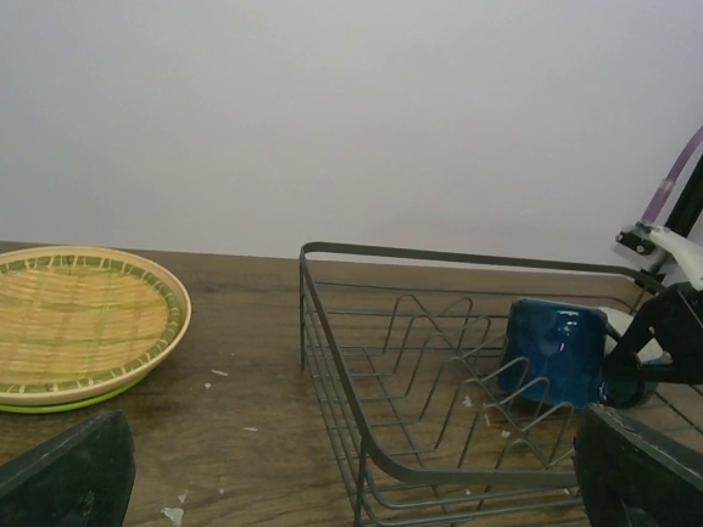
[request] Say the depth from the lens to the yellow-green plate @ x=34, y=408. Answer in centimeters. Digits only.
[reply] 33.1
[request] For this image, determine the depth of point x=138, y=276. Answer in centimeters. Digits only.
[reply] 44.9
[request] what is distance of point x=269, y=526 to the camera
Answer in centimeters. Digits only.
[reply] 30.2
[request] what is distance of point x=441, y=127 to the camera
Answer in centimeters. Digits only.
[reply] 62.1
